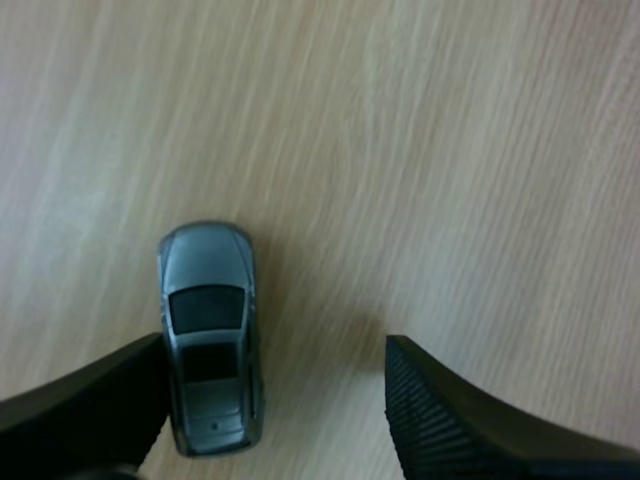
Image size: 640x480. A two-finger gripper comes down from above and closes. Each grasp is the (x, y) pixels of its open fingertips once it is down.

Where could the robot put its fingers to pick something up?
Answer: [[107, 343], [297, 328]]

